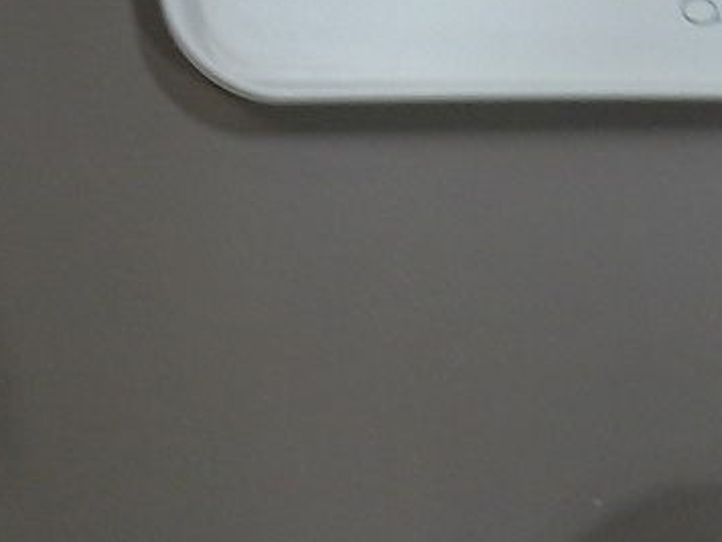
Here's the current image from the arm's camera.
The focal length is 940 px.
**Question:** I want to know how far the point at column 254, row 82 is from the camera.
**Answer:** 0.30 m from the camera.

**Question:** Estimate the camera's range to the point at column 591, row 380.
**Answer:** The camera is 0.33 m from the point at column 591, row 380.

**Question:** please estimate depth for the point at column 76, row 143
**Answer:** Around 0.27 m.

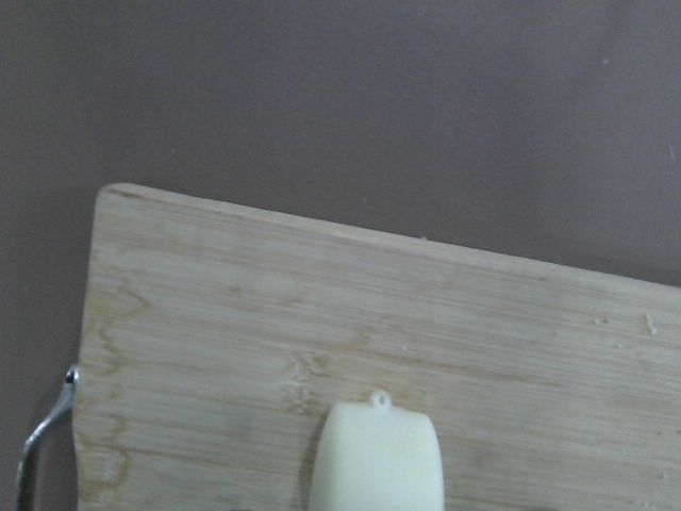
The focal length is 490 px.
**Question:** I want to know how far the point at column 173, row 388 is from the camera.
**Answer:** 0.16 m from the camera.

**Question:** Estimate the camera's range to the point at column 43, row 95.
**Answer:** The camera is 0.16 m from the point at column 43, row 95.

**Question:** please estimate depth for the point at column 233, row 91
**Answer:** Around 0.17 m.

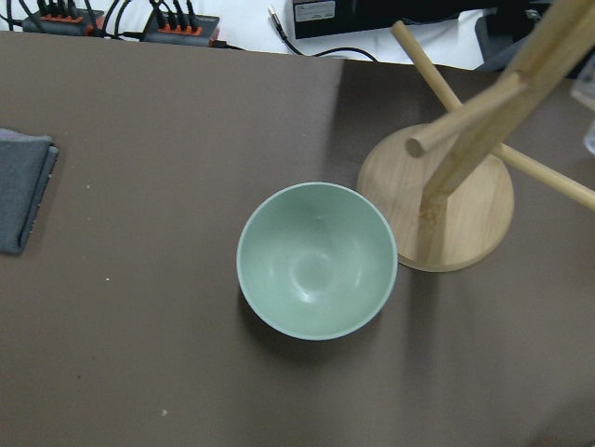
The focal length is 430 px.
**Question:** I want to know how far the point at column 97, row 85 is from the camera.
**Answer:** 0.49 m from the camera.

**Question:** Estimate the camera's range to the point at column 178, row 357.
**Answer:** The camera is 0.40 m from the point at column 178, row 357.

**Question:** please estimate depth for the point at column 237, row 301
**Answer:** Around 0.42 m.

